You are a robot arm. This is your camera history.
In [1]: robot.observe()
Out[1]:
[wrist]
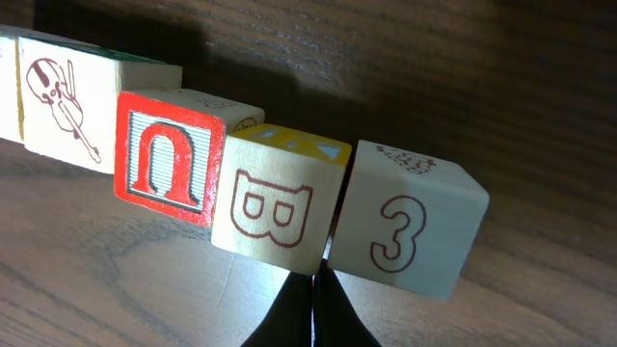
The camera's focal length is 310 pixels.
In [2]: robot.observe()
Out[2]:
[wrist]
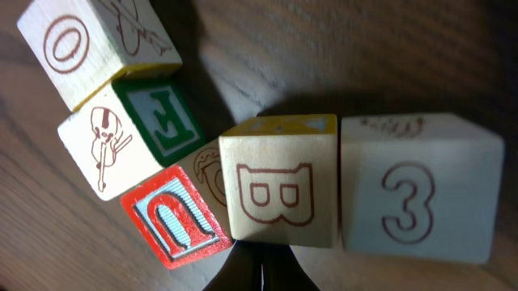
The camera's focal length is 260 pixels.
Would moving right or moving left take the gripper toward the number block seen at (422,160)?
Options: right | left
right
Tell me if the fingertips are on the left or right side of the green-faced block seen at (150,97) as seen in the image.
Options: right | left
right
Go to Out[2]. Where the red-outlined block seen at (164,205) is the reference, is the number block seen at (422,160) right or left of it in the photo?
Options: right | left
right
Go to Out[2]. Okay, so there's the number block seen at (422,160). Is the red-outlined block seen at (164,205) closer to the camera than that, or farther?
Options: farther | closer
farther
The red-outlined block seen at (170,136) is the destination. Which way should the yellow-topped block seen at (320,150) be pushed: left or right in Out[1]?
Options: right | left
left
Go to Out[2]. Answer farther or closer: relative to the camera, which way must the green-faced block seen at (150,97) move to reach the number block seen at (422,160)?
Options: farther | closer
closer
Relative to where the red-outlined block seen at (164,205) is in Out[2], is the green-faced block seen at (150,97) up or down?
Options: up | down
up
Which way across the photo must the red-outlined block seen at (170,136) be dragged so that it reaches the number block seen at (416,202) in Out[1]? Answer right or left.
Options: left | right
right
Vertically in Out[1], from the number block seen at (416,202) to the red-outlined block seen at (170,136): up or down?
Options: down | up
up
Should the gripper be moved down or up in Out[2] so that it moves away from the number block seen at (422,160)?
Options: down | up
down
